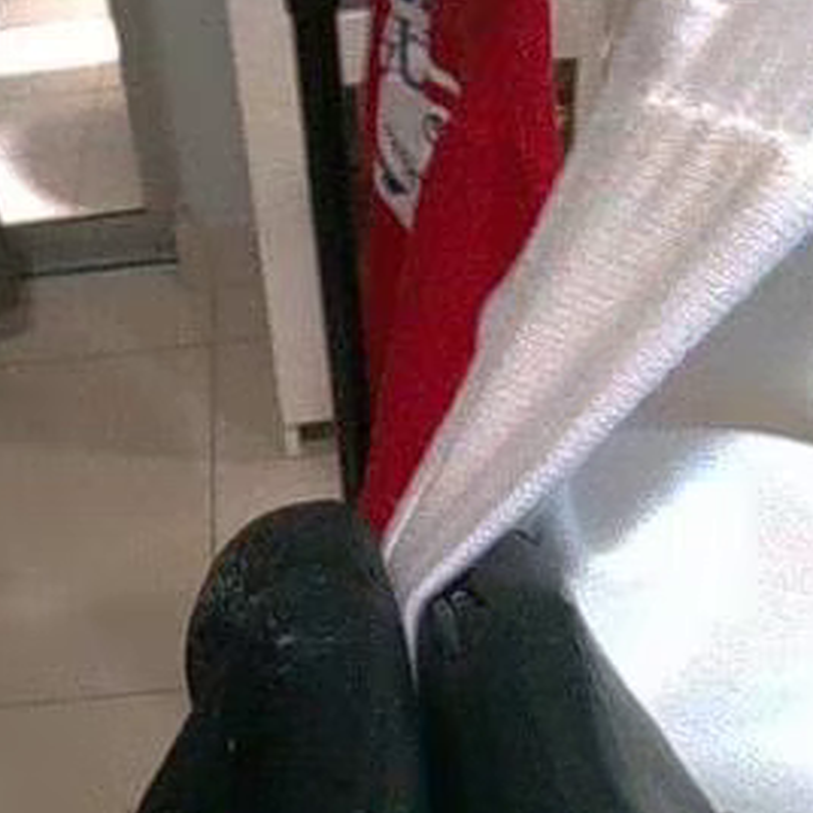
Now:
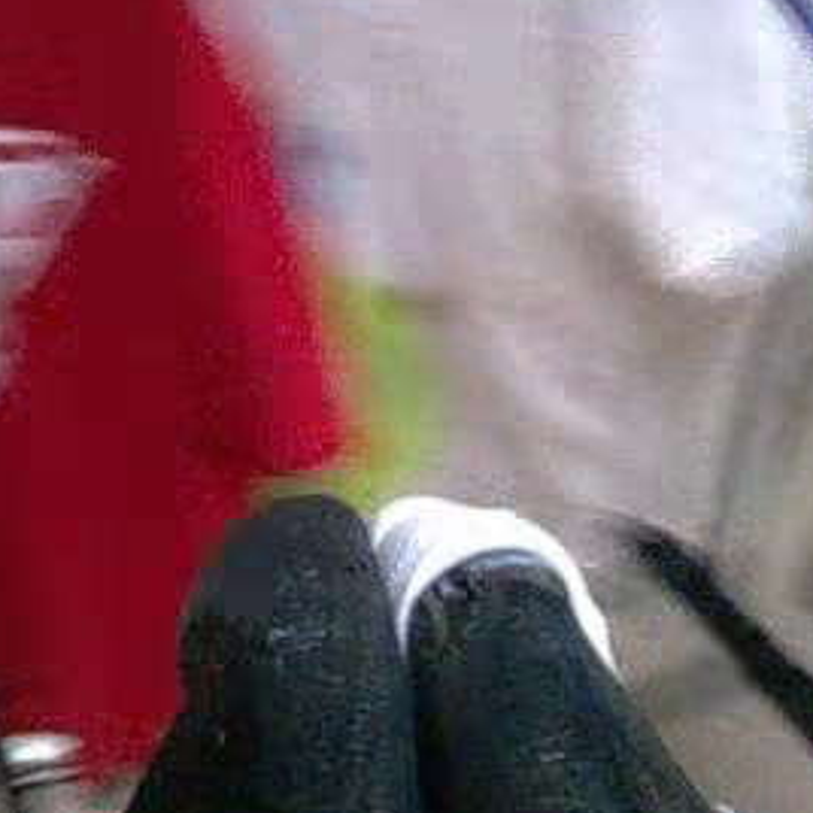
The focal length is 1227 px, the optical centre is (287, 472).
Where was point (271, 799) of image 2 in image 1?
on the gripper
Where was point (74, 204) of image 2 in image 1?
hidden
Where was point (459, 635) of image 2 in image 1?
on the gripper
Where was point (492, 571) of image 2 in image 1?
on the gripper
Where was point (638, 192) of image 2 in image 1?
out of view
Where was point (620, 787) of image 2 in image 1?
on the gripper
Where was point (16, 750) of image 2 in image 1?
hidden
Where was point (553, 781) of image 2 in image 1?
on the gripper
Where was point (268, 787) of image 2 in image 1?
on the gripper
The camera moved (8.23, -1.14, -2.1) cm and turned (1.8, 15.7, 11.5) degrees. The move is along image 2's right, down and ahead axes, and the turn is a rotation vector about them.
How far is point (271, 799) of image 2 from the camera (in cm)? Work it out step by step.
Match in image 1: it moves with the camera, so can't triangulate
Depth ≈ 6.4 cm
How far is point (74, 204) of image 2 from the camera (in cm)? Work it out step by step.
Match in image 1: hidden, so can't triangulate
Depth ≈ 55.9 cm
